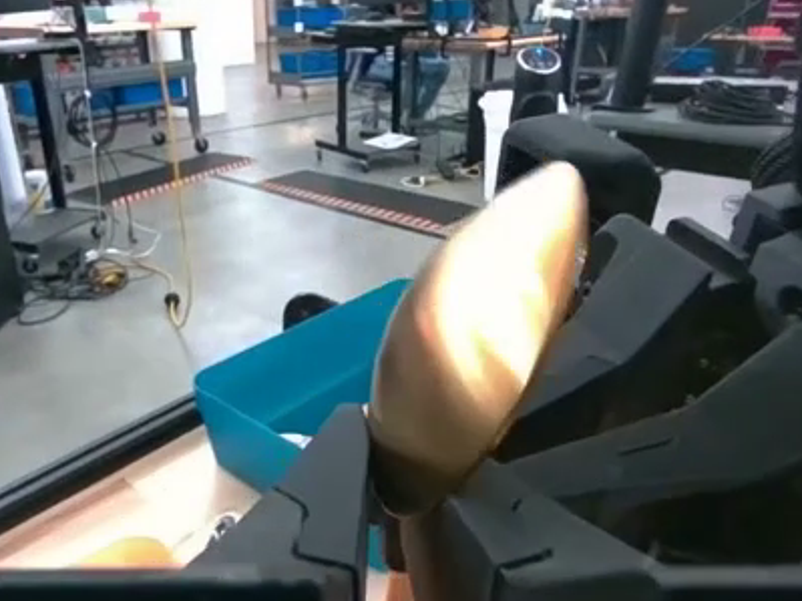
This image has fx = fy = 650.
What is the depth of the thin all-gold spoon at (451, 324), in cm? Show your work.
Physical size ≈ 1.9 cm
Endpoints: (401, 300), (537, 365)
Size in pixels = √((537 − 401)² + (365 − 300)²) = 151 px
Distance from the camera = focal length × physical size / size in pixels = 650 × 1.9 / 151 = 8.2 cm
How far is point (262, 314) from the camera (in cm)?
267.8
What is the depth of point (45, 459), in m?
1.844
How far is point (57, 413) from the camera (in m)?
2.058
